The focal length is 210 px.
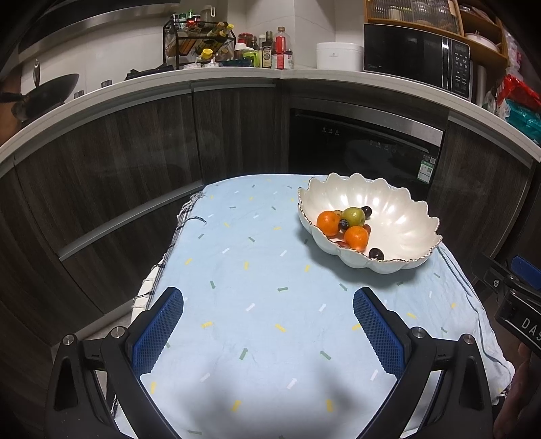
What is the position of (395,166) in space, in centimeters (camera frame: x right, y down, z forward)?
(40.7, -20.0, 53.8)

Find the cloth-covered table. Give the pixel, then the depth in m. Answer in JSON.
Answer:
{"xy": [237, 253], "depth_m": 0.339}

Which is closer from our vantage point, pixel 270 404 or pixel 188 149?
pixel 270 404

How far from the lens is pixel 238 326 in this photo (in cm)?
23.5

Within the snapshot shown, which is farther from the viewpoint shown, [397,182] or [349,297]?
[397,182]

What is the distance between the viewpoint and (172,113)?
485 millimetres

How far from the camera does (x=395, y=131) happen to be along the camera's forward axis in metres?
0.482

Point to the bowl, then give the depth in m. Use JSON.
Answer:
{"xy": [399, 216], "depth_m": 0.381}

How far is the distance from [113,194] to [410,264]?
0.708 m

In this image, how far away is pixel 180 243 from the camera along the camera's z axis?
13.73 inches

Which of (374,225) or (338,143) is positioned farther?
(338,143)

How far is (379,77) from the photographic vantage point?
0.398 meters

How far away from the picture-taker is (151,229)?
0.613 metres

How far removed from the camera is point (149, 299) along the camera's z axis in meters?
0.257

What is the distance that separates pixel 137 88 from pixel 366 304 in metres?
0.617

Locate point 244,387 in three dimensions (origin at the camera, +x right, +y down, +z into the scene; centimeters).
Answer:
(-2.4, 16.9, 17.2)

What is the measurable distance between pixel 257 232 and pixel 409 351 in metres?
0.341

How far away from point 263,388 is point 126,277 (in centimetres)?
66.5

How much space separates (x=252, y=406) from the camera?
154mm

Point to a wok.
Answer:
(44, 95)
